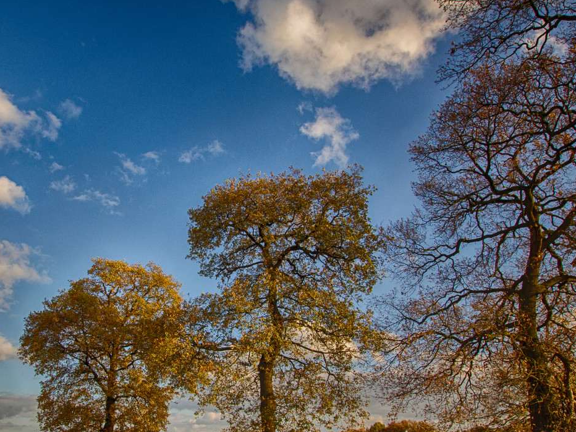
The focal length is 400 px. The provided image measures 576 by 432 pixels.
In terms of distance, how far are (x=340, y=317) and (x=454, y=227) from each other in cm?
536

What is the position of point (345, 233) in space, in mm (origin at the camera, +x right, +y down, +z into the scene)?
(2097, 859, 16781)

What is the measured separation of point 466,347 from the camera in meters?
13.6

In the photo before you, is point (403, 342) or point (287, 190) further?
point (287, 190)

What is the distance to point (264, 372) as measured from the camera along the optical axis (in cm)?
1538

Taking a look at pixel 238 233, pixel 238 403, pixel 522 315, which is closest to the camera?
pixel 522 315

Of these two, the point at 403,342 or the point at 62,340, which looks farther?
the point at 62,340

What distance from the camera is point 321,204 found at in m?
17.9

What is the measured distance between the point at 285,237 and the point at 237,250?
2.32 m

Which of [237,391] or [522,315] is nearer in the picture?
[522,315]

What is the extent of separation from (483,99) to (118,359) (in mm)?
20258

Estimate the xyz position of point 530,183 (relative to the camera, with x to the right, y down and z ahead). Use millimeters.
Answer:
(7771, -895, 15323)

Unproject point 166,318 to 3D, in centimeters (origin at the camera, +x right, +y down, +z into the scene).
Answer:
(-577, 485, 1742)

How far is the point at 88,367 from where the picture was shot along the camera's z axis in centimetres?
1970

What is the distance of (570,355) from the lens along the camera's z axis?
12.3 m

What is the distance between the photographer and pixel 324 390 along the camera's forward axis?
1517 centimetres

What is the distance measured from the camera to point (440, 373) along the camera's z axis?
44.1 ft

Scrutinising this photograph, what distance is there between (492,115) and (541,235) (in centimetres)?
441

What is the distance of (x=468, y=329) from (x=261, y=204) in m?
8.91

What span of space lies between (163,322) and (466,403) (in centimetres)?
1186

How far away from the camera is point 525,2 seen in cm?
1161

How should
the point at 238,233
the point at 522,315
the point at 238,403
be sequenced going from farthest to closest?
the point at 238,233
the point at 238,403
the point at 522,315

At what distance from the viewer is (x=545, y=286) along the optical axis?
14.2m
